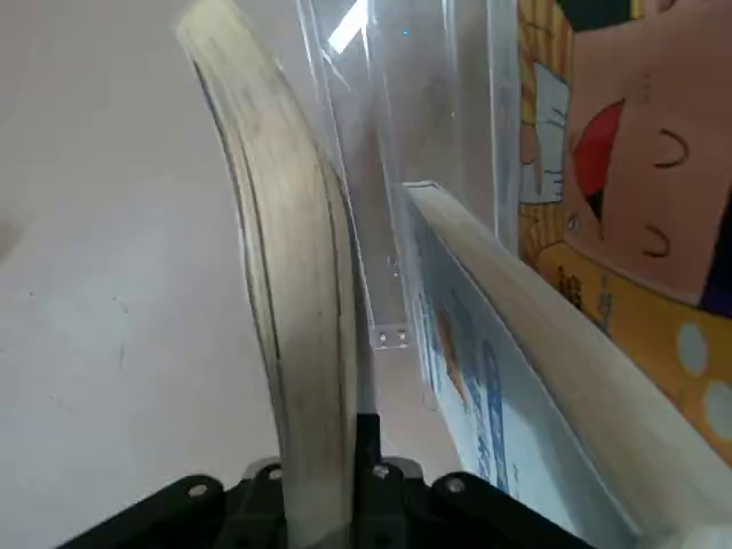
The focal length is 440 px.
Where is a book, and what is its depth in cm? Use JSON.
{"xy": [287, 286], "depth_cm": 9.1}
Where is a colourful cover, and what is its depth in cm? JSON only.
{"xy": [606, 173], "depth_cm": 11.7}
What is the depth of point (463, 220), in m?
0.221
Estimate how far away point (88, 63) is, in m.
0.349
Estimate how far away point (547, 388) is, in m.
0.122
